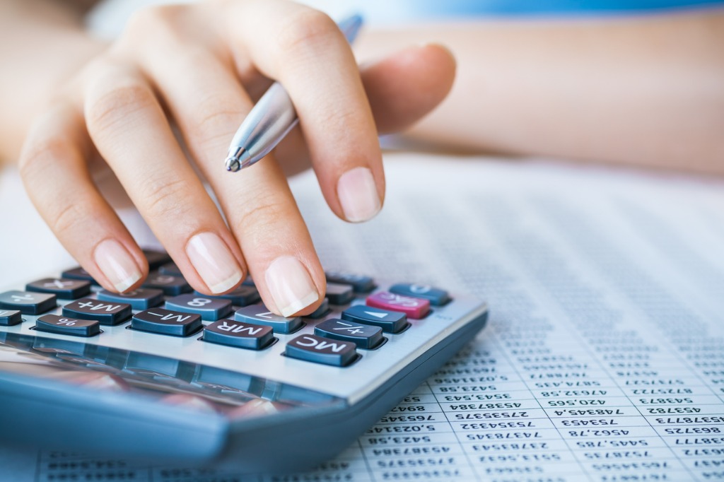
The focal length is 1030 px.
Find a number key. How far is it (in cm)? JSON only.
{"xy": [201, 306], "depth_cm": 23.0}
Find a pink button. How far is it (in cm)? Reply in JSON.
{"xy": [399, 304], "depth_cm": 23.5}
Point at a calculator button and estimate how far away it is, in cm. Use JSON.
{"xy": [322, 350], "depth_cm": 20.5}
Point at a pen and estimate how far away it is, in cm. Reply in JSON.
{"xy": [271, 116], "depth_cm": 23.7}
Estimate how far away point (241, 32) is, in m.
0.275
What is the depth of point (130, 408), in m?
0.179
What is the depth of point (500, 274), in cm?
29.3
